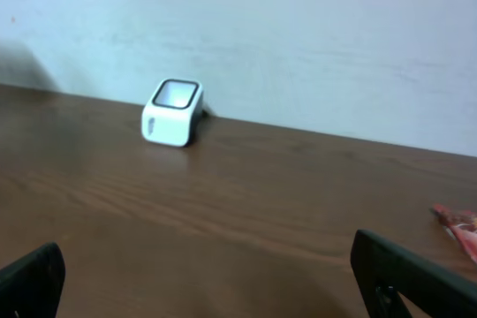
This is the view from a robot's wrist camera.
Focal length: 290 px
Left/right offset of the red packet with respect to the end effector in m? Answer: right: 0.315
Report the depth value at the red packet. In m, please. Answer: 0.342
